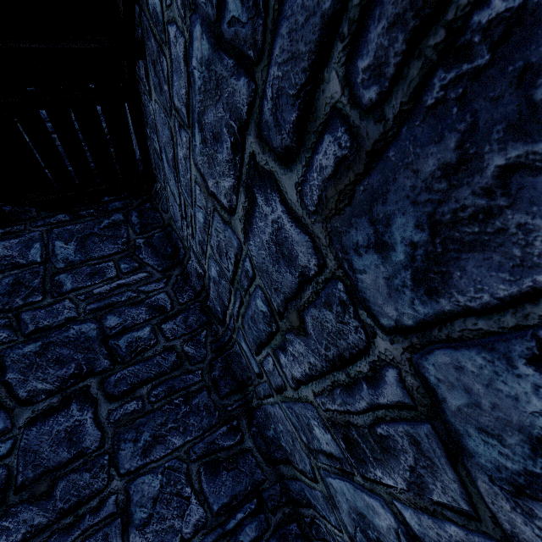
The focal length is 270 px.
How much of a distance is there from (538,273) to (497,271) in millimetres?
74

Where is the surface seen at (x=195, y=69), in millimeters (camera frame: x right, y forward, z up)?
(-485, 1732, 1286)

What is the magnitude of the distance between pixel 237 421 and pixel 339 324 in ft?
9.60

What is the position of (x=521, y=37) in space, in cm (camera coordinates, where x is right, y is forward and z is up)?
(46, 49, 43)

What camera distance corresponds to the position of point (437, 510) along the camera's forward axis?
116 cm

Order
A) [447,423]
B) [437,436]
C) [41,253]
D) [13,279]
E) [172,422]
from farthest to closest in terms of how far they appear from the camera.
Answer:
[41,253]
[13,279]
[172,422]
[437,436]
[447,423]

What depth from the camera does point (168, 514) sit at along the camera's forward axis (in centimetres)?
301

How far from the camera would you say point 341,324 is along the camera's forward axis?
1.30m

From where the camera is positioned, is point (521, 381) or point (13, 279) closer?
point (521, 381)

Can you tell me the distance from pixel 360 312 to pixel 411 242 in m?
0.42

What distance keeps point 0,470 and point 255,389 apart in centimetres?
281

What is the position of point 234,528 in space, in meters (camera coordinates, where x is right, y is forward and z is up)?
(-0.42, 3.08, -2.92)

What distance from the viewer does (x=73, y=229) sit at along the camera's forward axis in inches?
171

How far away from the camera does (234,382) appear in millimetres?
3715

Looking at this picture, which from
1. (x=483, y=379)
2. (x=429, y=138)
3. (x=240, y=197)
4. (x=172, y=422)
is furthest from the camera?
(x=172, y=422)

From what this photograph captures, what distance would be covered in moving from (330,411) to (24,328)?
4055mm

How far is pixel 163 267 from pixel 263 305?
9.35 feet

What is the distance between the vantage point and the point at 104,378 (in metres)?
3.48

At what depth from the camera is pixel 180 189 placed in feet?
10.5

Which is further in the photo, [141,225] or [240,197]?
[141,225]

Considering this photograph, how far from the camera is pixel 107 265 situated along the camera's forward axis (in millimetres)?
4199

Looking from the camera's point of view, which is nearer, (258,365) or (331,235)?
(331,235)

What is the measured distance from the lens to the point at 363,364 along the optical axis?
4.11 ft
